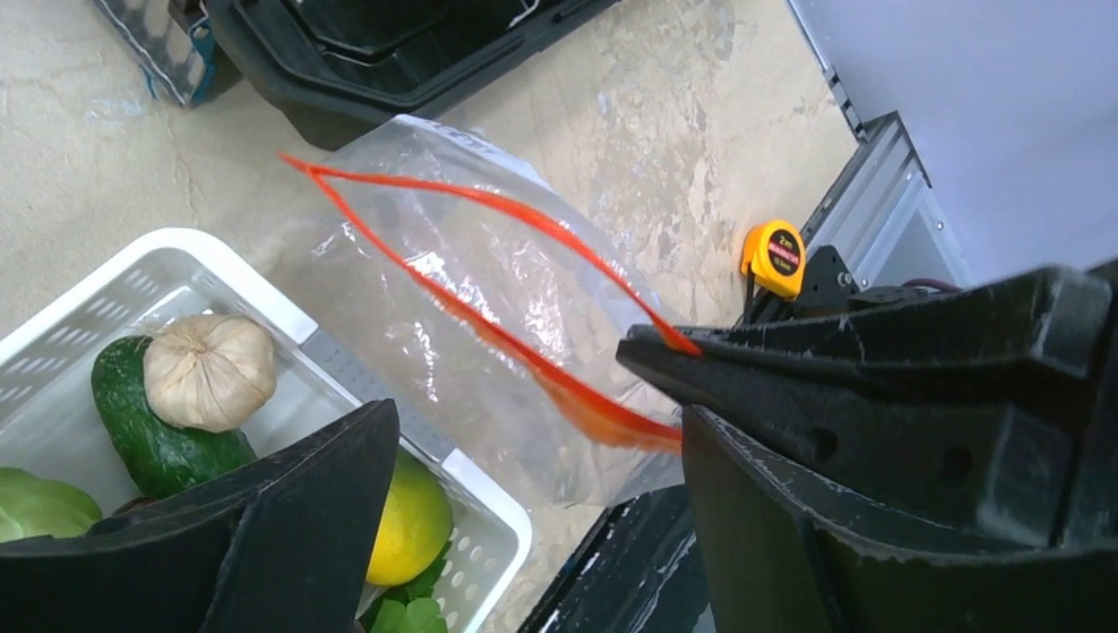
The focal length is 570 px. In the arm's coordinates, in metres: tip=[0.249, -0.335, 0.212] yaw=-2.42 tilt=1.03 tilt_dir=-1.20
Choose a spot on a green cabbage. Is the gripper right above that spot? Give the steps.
Green cabbage: at (48, 508)
Spot straight below the gripper: (374, 391)
Gap right in the image ≈ -0.120 m
Gap up in the image ≈ -0.035 m
Image right, in the arm's axes = (cos(yaw), sin(yaw)) = (cos(-2.42), sin(-2.42)) = (-0.751, -0.661)
Image up, in the arm's axes = (-sin(yaw), cos(yaw)) = (0.661, -0.751)
Move = gap right * image right + gap up * image up = -0.120 * (-0.751, -0.661) + (-0.035) * (0.661, -0.751) = (0.067, 0.106) m
New position = tip + move = (0.249, -0.335) + (0.067, 0.106) = (0.316, -0.229) m
Distance to move = sqrt(0.067^2 + 0.106^2) = 0.125 m
Lined up (within 0.02 m)? 0.125 >= 0.02, so no
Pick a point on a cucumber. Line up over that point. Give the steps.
Cucumber: at (176, 458)
Spot straight below the gripper: (374, 391)
Gap right in the image ≈ -0.088 m
Gap up in the image ≈ -0.026 m
Image right, in the arm's axes = (cos(yaw), sin(yaw)) = (cos(-2.42), sin(-2.42)) = (-0.751, -0.661)
Image up, in the arm's axes = (-sin(yaw), cos(yaw)) = (0.661, -0.751)
Move = gap right * image right + gap up * image up = -0.088 * (-0.751, -0.661) + (-0.026) * (0.661, -0.751) = (0.049, 0.078) m
New position = tip + move = (0.249, -0.335) + (0.049, 0.078) = (0.298, -0.257) m
Distance to move = sqrt(0.049^2 + 0.078^2) = 0.092 m
Lined up before moving (within 0.02 m)? 0.092 >= 0.02, so no
